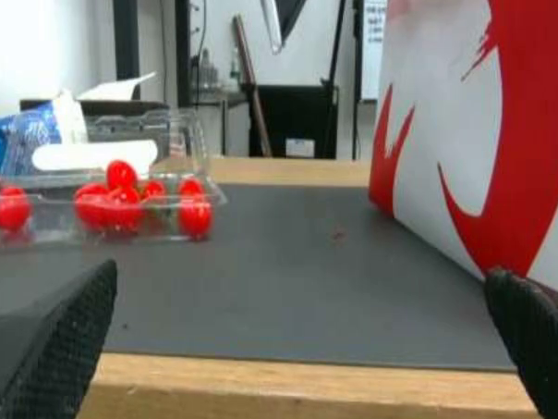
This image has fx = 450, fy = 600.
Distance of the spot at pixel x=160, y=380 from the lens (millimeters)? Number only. 207
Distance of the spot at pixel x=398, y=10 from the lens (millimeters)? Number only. 392
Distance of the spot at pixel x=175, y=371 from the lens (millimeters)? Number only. 213
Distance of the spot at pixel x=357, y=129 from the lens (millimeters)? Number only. 2680
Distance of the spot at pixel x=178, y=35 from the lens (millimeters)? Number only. 1406
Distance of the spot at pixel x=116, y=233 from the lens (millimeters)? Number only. 365
